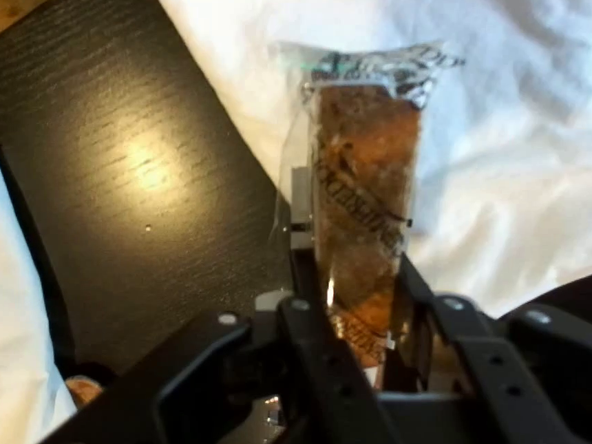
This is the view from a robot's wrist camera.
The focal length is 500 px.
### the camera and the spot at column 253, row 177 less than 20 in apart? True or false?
true

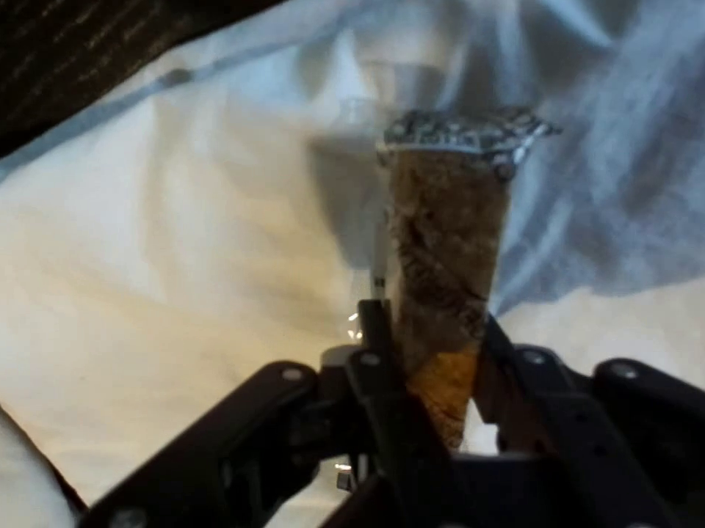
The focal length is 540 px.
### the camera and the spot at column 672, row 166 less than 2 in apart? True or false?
false

